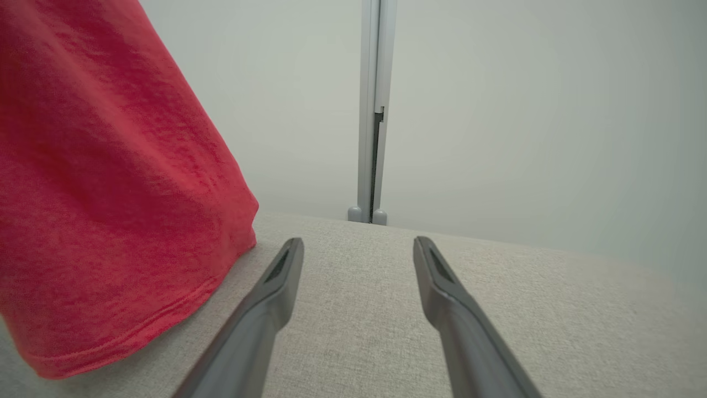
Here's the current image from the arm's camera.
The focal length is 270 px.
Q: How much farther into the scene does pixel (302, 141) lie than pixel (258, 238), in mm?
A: My estimate is 370 millimetres.
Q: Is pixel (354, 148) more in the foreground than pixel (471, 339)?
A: No.
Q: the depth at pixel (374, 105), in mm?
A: Around 659 millimetres.
